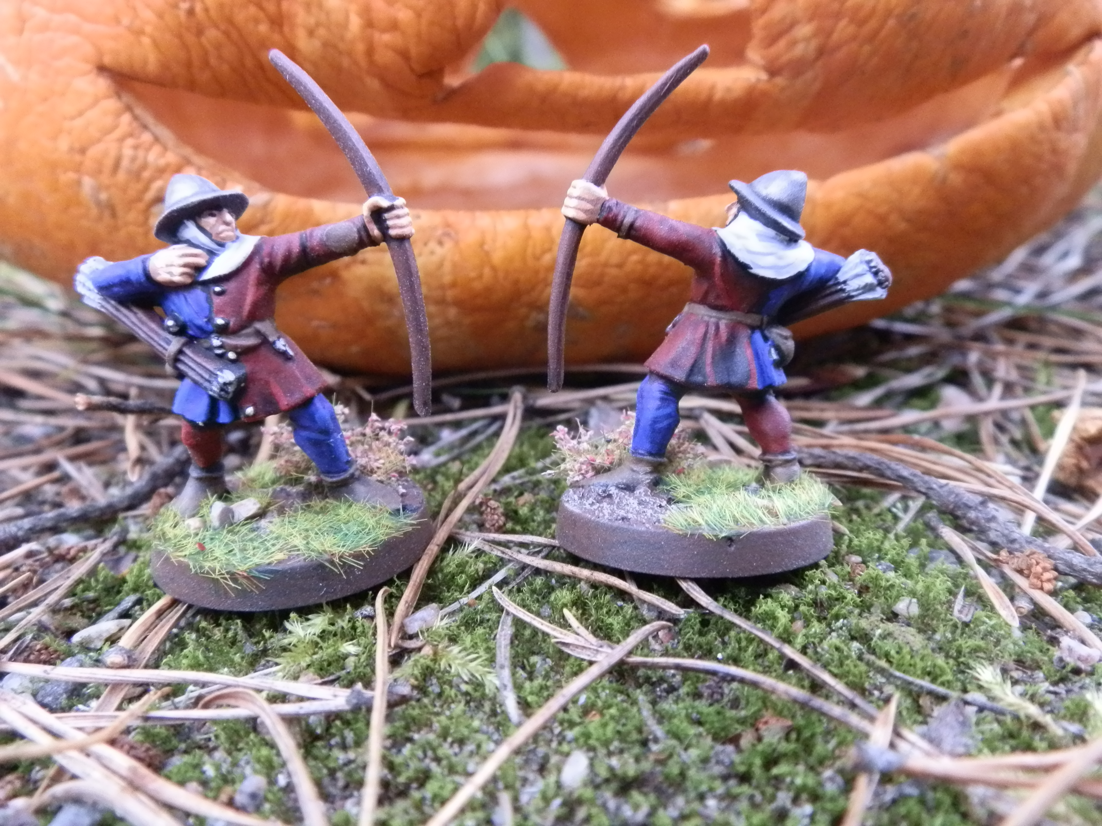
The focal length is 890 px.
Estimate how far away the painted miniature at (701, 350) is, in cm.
7.9
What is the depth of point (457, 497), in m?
0.092
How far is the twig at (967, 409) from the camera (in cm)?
12.8
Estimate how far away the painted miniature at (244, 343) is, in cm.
7.8
